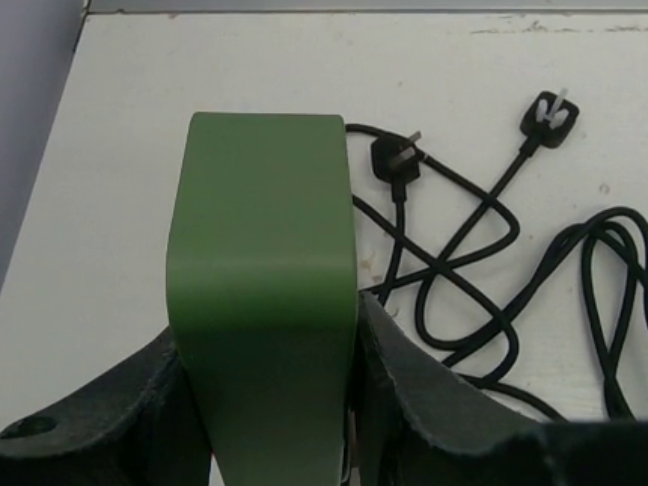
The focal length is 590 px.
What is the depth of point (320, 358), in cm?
10.4
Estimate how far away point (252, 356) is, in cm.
10.2
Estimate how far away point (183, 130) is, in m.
0.508
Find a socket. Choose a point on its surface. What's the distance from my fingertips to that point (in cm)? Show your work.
Where the fingertips would meet: pixel (290, 299), depth ~ 14.8 cm
Socket: pixel (265, 319), depth ~ 9.6 cm
Forward = object depth - fingertip depth = 9.6 - 14.8 = -5.2 cm
Right of the fingertips ~ -0.1 cm
Down from the fingertips ~ -0.5 cm
Total distance = sqrt(forward**2 + right**2 + down**2) = sqrt((-5.2)**2 + (-0.1)**2 + (-0.5)**2) = 5.2 cm
